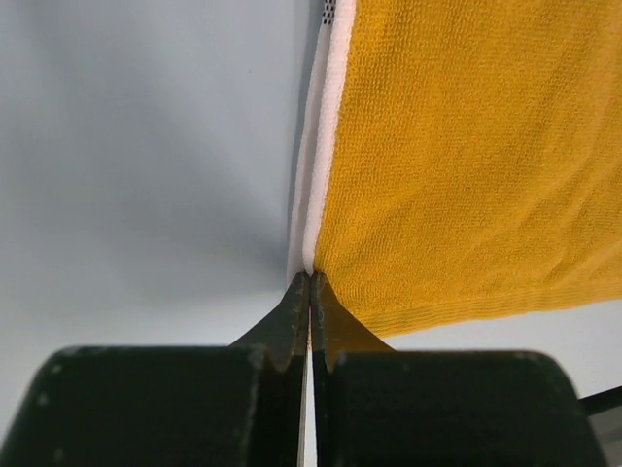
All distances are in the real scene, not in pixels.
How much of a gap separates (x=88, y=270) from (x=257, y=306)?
60 mm

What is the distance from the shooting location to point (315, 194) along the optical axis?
0.413 ft

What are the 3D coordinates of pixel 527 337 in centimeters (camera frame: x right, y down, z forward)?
(13.0, 6.6, 22.0)

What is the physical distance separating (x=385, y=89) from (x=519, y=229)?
9.2 cm

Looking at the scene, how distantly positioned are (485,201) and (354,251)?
0.056 metres

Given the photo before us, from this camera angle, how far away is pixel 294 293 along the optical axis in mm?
117

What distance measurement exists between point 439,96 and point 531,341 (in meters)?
0.178

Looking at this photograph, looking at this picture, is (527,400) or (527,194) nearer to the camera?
(527,400)

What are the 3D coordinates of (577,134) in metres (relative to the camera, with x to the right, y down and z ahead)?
(0.102, -0.034, 0.140)

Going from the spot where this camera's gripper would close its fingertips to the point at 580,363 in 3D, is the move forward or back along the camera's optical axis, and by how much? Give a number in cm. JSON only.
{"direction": "forward", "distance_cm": 10.9}

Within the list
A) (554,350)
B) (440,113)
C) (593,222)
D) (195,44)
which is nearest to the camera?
(195,44)

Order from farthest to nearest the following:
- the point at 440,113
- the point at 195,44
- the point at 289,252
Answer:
1. the point at 289,252
2. the point at 440,113
3. the point at 195,44

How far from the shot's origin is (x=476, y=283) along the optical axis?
17.0 cm

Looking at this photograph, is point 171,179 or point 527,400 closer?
point 527,400

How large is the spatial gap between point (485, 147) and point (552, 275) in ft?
0.298

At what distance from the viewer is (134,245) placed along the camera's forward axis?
0.403 feet

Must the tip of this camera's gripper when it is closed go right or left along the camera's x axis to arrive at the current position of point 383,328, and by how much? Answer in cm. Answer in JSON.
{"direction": "right", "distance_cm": 3.5}

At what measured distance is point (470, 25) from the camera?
0.110 m

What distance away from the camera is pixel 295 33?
0.347 ft

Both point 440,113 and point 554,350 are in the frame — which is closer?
point 440,113

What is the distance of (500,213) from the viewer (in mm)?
151

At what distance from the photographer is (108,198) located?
11.4 cm

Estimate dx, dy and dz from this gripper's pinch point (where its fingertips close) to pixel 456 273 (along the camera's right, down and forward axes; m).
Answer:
(0.066, 0.002, 0.012)

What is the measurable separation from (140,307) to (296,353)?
0.083 meters

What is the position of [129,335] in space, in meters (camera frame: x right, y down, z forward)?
(-0.065, 0.039, 0.136)

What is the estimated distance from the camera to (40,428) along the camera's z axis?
0.095 ft

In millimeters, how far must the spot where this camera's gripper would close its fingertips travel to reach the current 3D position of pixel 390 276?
34
